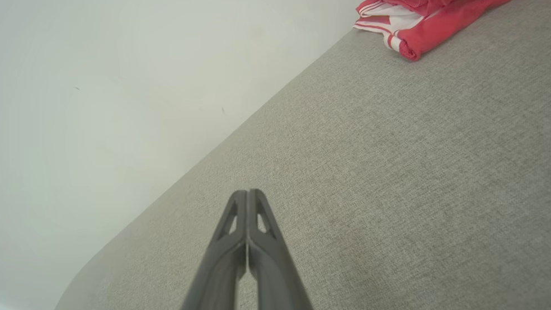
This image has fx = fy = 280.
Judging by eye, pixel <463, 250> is 0.14 m from the camera.
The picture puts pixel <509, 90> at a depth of 0.18 m.
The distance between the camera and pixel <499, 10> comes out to 0.24 m.
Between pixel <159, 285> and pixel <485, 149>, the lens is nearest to pixel <485, 149>.
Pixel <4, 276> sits 0.77 m from the camera.
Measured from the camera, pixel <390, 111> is 0.24 m away.
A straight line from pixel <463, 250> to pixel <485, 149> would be 0.06 m long.
